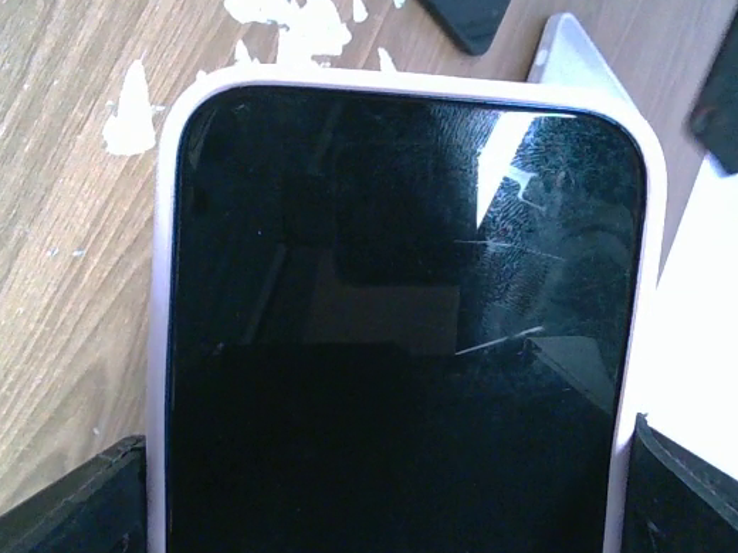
In this picture, how far from the camera is point (456, 380)? Answer in centimetres. Digits only.
8
Okay, point (496, 160) versus point (53, 479): which one's closer to the camera?
point (496, 160)
which of point (504, 399) and point (723, 172) does the camera see from farther away
point (723, 172)
depth from camera for point (568, 383)
Answer in centimetres. Digits only.
8
please estimate depth for point (329, 502)
Answer in centimetres. Digits only.
8
